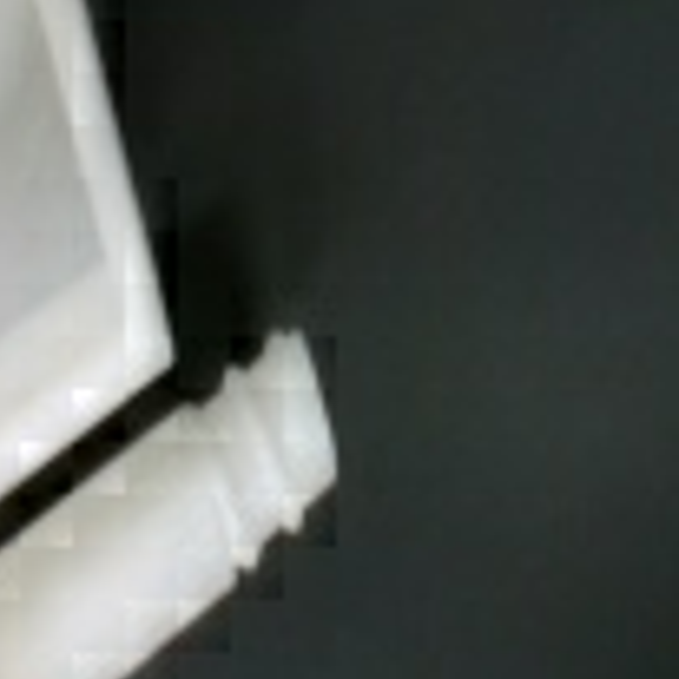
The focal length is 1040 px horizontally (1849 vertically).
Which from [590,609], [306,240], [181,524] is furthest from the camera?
[590,609]

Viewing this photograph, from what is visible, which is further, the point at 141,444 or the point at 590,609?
the point at 590,609

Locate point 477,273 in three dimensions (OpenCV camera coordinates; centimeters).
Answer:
(2.1, -0.6, 15.5)

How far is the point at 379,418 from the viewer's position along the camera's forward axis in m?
0.154

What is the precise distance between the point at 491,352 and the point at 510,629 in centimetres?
2.6

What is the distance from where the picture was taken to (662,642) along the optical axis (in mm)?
172

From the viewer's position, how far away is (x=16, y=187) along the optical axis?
134 millimetres

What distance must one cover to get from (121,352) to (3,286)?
31mm

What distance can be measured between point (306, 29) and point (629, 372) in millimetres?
61

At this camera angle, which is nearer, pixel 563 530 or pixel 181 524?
pixel 181 524

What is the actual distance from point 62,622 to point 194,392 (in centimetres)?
2.8

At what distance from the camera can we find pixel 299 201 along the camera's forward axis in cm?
14.7

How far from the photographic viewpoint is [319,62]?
0.145 m

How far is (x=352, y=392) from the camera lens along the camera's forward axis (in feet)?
0.502

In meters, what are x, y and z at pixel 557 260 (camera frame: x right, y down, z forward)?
(0.033, -0.007, 0.158)

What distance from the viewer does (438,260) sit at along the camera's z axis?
0.153 meters

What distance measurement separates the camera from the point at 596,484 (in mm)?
165

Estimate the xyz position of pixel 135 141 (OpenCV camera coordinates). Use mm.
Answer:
(-28, -15, 140)

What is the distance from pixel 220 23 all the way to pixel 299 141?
14mm

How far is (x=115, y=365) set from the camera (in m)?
0.112

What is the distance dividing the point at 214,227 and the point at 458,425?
1.62 inches

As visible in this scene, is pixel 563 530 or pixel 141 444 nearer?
pixel 141 444

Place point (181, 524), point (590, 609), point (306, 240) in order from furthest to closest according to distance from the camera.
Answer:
point (590, 609) > point (306, 240) > point (181, 524)
